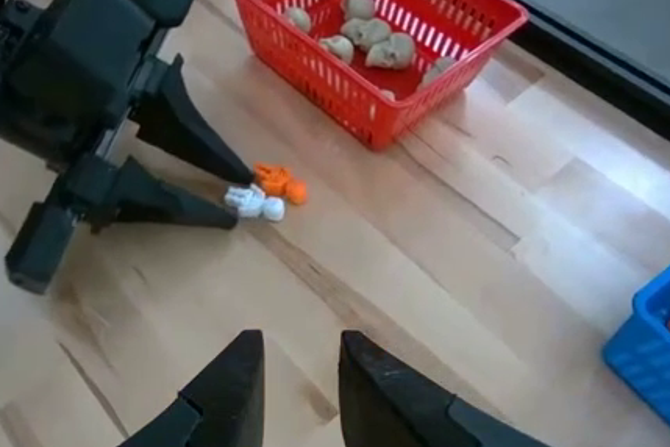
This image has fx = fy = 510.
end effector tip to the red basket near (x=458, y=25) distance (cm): 29.9
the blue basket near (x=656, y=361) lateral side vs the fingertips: right
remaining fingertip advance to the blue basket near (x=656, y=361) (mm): 96
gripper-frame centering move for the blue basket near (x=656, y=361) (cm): right: 16.0; down: 5.7
